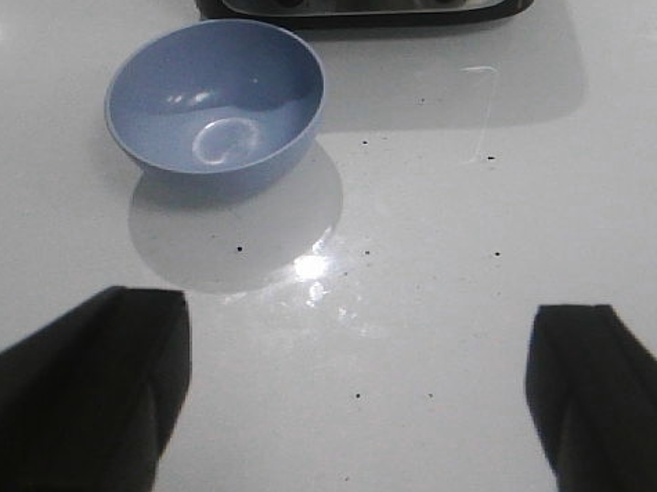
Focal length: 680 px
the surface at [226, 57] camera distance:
46.9 centimeters
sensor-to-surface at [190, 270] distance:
41.6 centimeters
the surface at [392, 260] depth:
41.0 centimeters
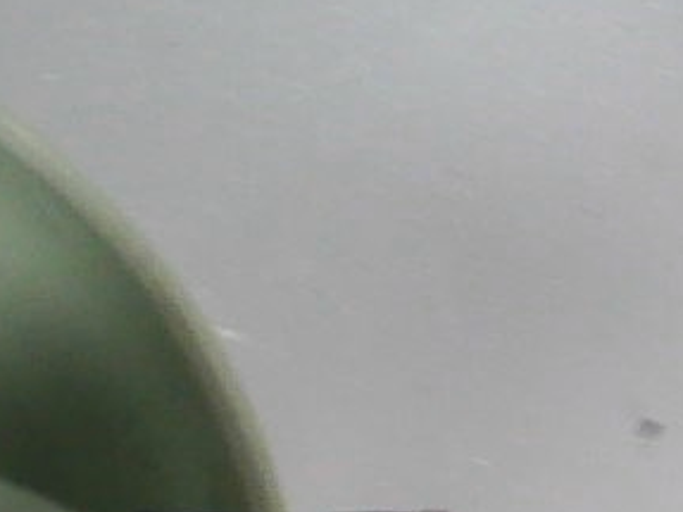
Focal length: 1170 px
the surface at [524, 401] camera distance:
25.6 centimeters
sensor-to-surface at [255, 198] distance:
26.5 centimeters
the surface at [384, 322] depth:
26.0 centimeters
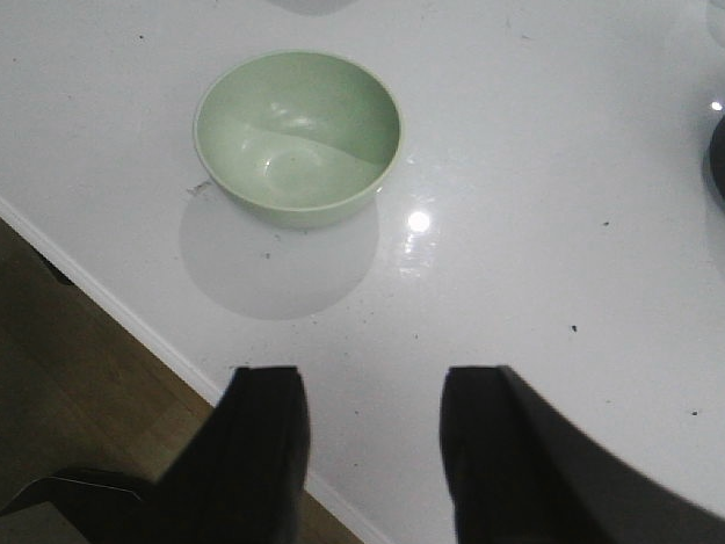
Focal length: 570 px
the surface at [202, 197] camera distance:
40.5 centimeters
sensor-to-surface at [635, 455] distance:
34.3 centimeters
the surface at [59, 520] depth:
84.2 centimeters
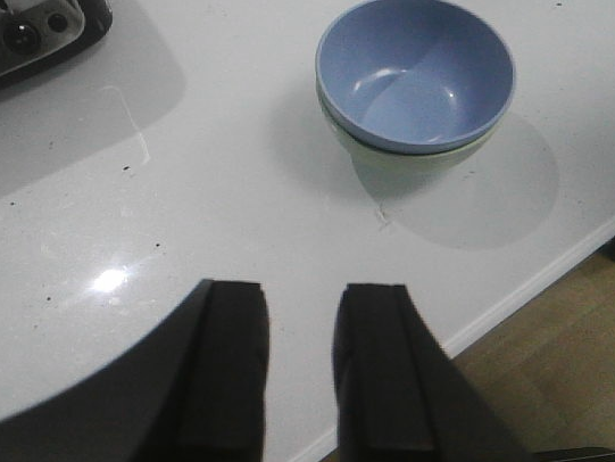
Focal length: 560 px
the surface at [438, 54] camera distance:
42.2 centimeters
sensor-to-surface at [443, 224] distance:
39.4 centimeters
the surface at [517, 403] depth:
104.9 centimeters
